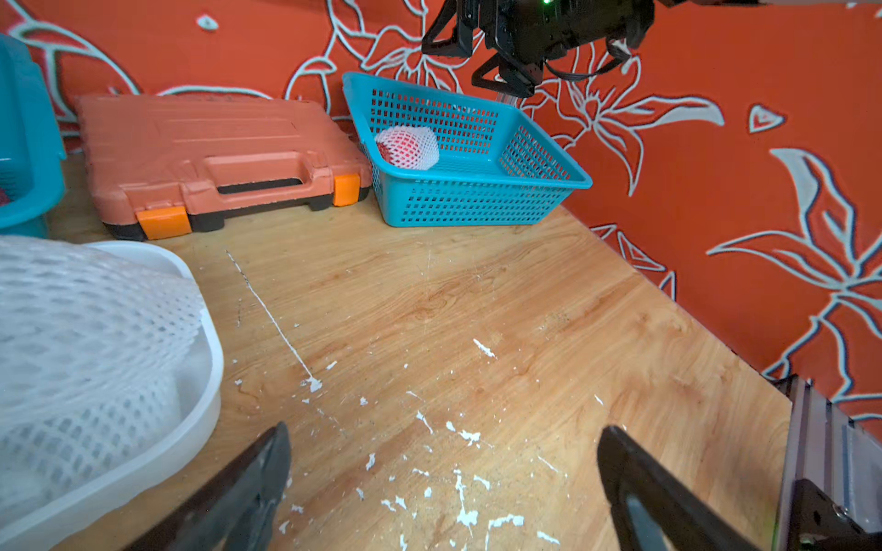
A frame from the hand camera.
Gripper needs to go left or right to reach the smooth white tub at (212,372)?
I'd say left.
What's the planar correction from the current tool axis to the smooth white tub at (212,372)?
Go 0.143 meters to the left and 0.051 meters down.
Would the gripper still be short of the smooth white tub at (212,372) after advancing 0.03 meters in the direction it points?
yep
